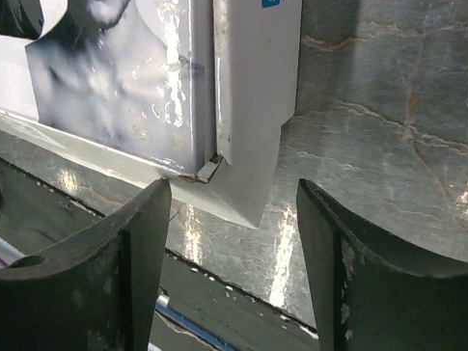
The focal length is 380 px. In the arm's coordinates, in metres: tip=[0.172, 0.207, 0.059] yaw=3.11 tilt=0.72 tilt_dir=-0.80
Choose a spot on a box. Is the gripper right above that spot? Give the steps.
Box: at (123, 36)
Going straight down, the gripper lands at: (233, 188)
Offset right in the image ≈ -0.029 m
Offset up in the image ≈ 0.059 m
Image right, in the arm's axes = (cos(yaw), sin(yaw)) = (cos(3.11), sin(3.11)) = (-1.000, 0.032)
Image up, in the arm's axes = (-sin(yaw), cos(yaw)) = (-0.032, -1.000)
Move = offset right × image right + offset up × image up = -0.029 × (-1.000, 0.032) + 0.059 × (-0.032, -1.000) = (0.027, -0.060) m
Goal = tip + move = (0.172, 0.207) + (0.027, -0.060) = (0.199, 0.147) m
Length of the move = √(0.027² + (-0.060)²) = 0.066 m
Lined up (within 0.02 m)? 0.066 ≥ 0.02, so no
